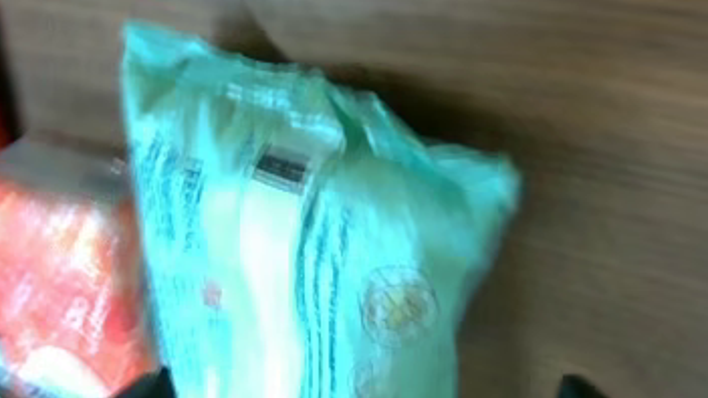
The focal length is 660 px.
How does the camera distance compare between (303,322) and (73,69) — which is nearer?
(303,322)

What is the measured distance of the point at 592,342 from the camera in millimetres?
131

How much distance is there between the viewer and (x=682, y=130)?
0.345 feet

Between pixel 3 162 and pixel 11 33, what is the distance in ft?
0.107

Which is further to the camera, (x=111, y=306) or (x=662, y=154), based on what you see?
(x=111, y=306)

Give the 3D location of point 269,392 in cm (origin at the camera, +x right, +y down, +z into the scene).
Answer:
(-1.7, 3.9, 13.6)

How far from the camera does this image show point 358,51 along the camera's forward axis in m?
0.124

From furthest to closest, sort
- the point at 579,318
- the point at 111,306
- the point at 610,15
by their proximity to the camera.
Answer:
the point at 111,306, the point at 579,318, the point at 610,15

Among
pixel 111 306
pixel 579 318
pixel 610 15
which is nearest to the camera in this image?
pixel 610 15

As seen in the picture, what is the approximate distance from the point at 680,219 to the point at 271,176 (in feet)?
0.232

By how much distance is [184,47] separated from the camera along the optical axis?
0.127 metres

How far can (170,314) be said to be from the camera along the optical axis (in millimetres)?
146

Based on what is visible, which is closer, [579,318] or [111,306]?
[579,318]

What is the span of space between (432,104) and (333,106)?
2.1 centimetres

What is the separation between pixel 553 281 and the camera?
0.421 feet

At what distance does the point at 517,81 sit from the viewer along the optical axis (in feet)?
0.373

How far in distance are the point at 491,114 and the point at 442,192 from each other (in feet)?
0.083

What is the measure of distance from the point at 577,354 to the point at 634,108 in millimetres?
53

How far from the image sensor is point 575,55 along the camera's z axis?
107 mm

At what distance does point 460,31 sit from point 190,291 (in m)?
0.075

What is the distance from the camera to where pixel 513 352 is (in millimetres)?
140

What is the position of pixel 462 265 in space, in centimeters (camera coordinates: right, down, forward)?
(1.7, 1.0, 10.4)

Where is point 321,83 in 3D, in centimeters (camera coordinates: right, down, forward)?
(-0.6, -2.1, 11.8)
